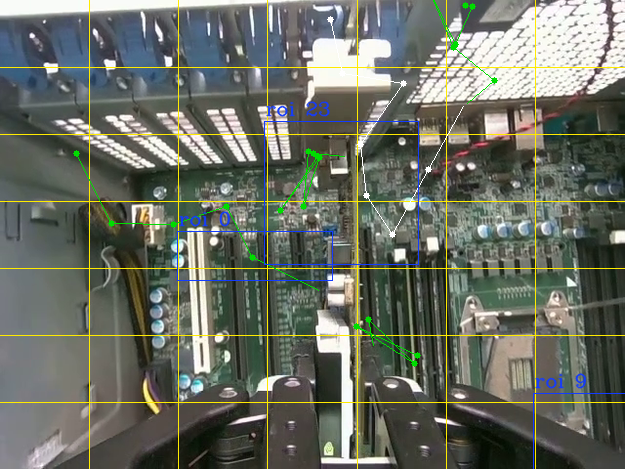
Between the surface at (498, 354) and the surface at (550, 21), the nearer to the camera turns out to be the surface at (550, 21).
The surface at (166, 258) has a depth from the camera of 0.24 metres.
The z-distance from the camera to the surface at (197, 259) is 0.23 metres.
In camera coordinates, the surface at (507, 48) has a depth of 0.16 metres.
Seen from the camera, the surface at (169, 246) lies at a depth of 0.24 metres.
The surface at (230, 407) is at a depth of 0.09 metres.
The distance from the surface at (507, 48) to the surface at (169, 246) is 0.21 metres.
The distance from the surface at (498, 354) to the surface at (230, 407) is 0.21 metres.
